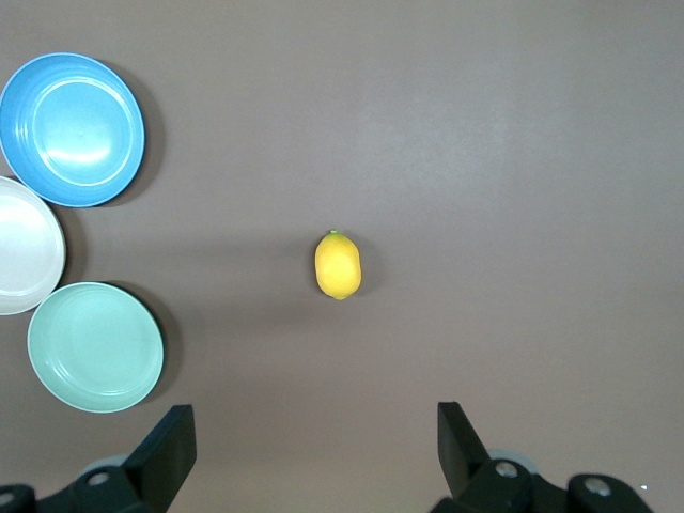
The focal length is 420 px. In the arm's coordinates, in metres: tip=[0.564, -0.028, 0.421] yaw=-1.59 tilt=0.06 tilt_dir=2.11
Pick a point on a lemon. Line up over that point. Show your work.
Lemon: pixel (338, 262)
Where the gripper would land: (348, 262)
Gap right in the image ≈ -0.013 m
Gap up in the image ≈ 0.000 m
Image right, in the arm's axes = (cos(yaw), sin(yaw)) = (cos(-1.59), sin(-1.59)) = (-0.019, -1.000)
Image up, in the arm's axes = (-sin(yaw), cos(yaw)) = (1.000, -0.019)
Move = gap right · image right + gap up · image up = -0.013 · (-0.019, -1.000) + 0.000 · (1.000, -0.019) = (0.000, 0.013) m
Target = tip + move = (0.564, -0.028) + (0.000, 0.013) = (0.564, -0.015) m
Distance to move = √(0.000² + 0.013²) = 0.013 m
Lined up already (within 0.02 m)? 0.013 < 0.02, so yes
